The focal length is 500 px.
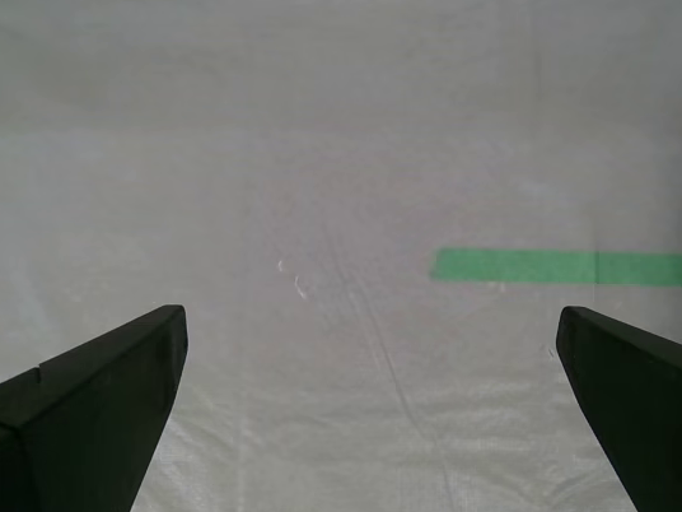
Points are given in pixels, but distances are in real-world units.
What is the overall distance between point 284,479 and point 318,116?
21.3cm

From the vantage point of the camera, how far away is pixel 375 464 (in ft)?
0.949

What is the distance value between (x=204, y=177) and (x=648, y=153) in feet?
0.869

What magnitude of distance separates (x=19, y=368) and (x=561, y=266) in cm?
32.6

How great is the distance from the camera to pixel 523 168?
29.8 centimetres

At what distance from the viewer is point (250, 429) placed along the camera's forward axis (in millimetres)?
290

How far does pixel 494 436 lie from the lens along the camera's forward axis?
291 millimetres

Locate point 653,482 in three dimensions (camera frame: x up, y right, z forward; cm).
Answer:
(-3.6, 5.0, 8.2)

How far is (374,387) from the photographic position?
0.956ft

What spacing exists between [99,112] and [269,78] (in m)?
0.106

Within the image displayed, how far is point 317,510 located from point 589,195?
9.54 inches

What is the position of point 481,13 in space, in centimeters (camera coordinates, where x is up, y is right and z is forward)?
(14.7, 8.5, 30.1)

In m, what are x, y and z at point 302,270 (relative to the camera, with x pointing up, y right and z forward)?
(-0.008, -0.023, 0.294)

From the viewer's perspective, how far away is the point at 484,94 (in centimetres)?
29.9

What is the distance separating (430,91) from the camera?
299 millimetres

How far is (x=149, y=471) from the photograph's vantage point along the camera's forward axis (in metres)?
0.288

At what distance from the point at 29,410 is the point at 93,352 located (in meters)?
0.019

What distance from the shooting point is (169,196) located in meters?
0.295
